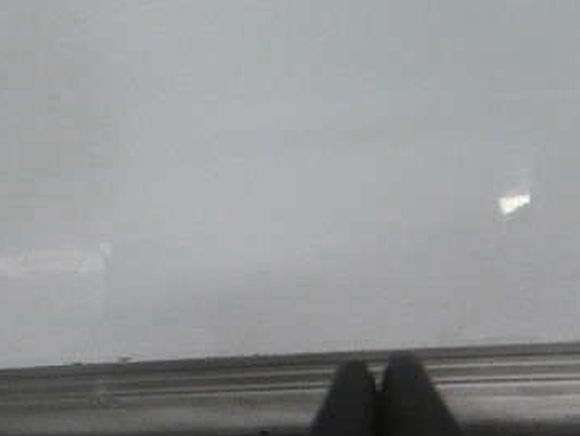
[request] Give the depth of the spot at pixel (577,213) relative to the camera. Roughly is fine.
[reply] 17 centimeters
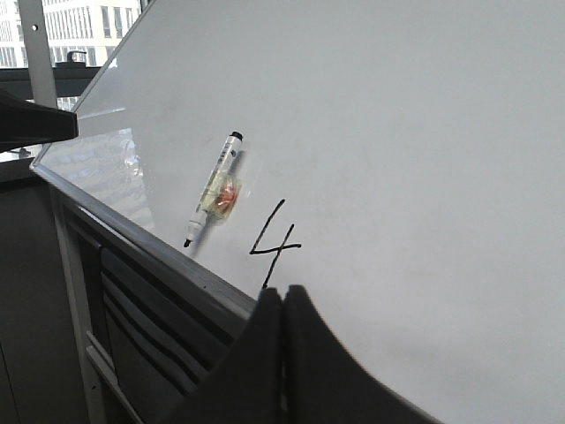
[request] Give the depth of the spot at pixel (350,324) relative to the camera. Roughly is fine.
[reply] 31 centimeters
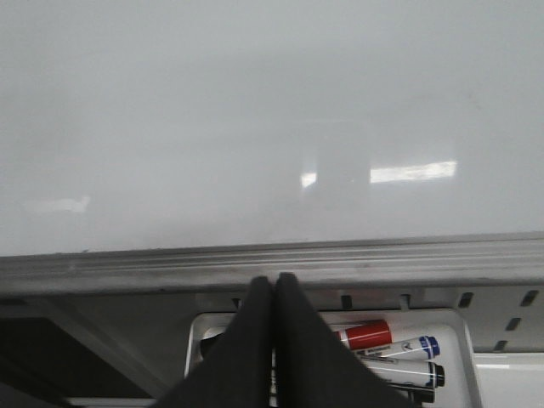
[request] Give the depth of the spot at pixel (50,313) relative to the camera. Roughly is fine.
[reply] 33 centimeters
